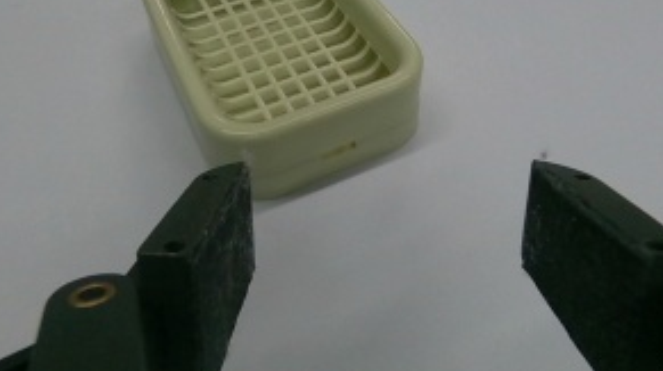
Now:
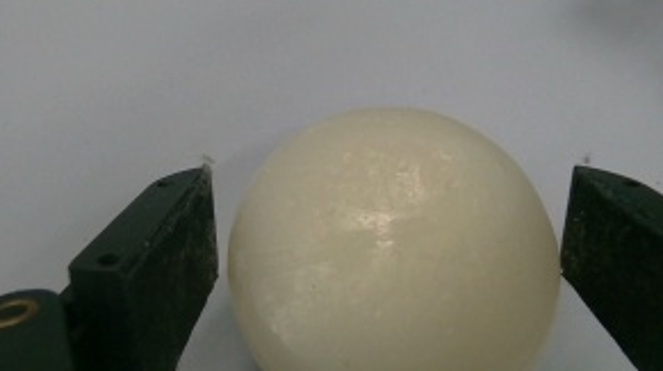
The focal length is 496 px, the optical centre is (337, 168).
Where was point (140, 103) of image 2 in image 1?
out of view
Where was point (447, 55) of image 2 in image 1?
out of view
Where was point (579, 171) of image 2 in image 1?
on the gripper
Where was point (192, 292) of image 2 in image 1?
on the gripper
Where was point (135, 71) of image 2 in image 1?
out of view
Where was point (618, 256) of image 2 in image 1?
on the gripper
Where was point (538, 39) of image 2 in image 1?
out of view
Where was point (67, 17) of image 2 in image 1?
out of view
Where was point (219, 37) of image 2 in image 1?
out of view
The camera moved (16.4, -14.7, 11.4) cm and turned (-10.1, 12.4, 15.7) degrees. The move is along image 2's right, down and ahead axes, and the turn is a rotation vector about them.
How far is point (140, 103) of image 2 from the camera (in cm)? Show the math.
Match in image 1: out of view, so can't triangulate
Depth ≈ 14.5 cm
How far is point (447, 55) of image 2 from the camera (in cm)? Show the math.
Match in image 1: out of view, so can't triangulate
Depth ≈ 15.8 cm
